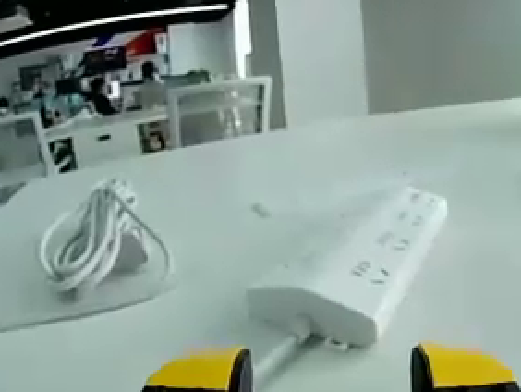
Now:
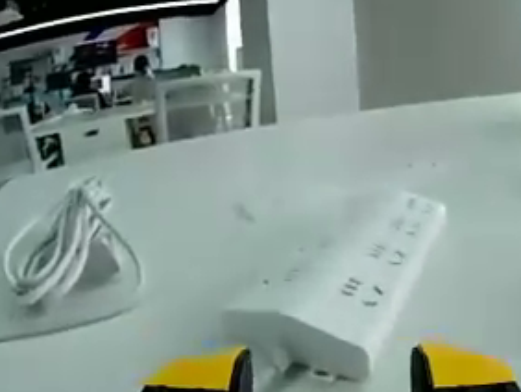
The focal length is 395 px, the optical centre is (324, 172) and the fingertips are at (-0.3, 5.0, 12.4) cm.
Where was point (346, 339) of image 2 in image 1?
[357, 310]
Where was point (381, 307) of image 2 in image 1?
[387, 285]
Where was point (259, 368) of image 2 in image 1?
[281, 339]
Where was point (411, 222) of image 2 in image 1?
[414, 214]
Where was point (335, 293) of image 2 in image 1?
[347, 272]
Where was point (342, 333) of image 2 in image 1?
[354, 305]
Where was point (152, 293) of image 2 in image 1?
[181, 278]
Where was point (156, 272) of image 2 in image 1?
[183, 261]
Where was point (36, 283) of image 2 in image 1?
[71, 272]
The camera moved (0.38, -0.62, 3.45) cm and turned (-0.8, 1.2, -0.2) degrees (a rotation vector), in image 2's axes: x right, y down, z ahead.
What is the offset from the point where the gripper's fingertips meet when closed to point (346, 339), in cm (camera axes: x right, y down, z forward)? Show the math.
Same point in image 1: (357, 310)
Lens distortion: too large to triangulate
Estimated depth: about 17.7 cm
Right of the camera: about 1.1 cm
Down from the camera: about 8.0 cm
Offset = (right, down, depth) - fingertips = (1.1, 8.0, 17.7) - (-0.3, 5.0, 12.4) = (1.4, 3.0, 5.3) cm
If I closed now, would that point be between the fingertips? no
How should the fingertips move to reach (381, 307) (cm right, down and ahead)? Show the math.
Same point in image 1: (387, 285)
Lens distortion: too large to triangulate
Estimated depth: about 20.2 cm
Right of the camera: about 3.1 cm
Down from the camera: about 7.3 cm
Offset = (right, down, depth) - fingertips = (3.1, 7.3, 20.2) - (-0.3, 5.0, 12.4) = (3.4, 2.3, 7.8) cm
If I closed now, would that point be between the fingertips? no
